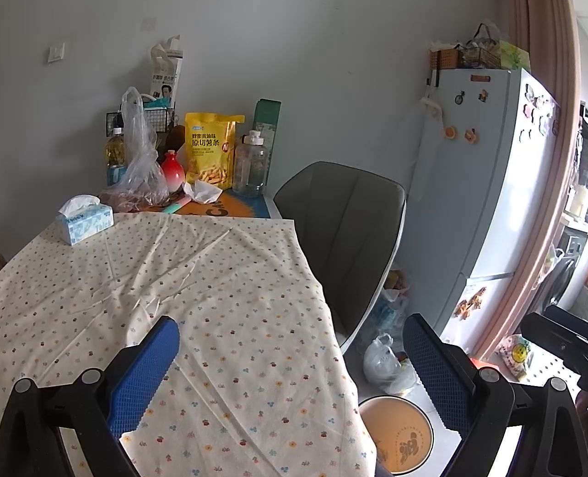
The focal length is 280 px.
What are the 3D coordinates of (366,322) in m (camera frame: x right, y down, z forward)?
(0.354, 0.409, 1.295)

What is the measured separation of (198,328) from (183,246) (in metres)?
0.265

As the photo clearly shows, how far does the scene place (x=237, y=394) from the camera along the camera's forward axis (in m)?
0.296

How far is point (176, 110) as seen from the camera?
3.308 ft

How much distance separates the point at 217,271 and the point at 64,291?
12.02 inches

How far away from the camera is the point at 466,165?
964 mm

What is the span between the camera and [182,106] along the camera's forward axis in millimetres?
1006

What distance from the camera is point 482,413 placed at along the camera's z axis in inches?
1.96

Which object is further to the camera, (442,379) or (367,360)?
(367,360)

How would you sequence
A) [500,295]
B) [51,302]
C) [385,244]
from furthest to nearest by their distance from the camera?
[500,295] > [385,244] > [51,302]

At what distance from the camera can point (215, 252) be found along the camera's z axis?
0.592m

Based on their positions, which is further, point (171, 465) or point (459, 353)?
point (171, 465)

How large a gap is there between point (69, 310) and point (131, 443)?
0.262 metres

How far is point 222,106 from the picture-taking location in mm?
1043

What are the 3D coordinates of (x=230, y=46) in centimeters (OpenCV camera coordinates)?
(-25.6, -78.6, 93.4)

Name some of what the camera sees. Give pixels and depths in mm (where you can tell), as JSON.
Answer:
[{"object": "round bin", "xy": [395, 400], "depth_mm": 639}, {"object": "tissue box", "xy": [84, 221], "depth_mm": 523}, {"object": "yellow snack bag", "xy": [212, 148], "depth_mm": 911}, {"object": "crumpled white tissue", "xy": [203, 191], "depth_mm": 906}, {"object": "clear plastic bag", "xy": [139, 161]}, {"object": "table", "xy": [198, 289], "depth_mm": 466}]

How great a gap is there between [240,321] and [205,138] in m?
0.703

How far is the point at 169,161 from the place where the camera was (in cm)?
85.4
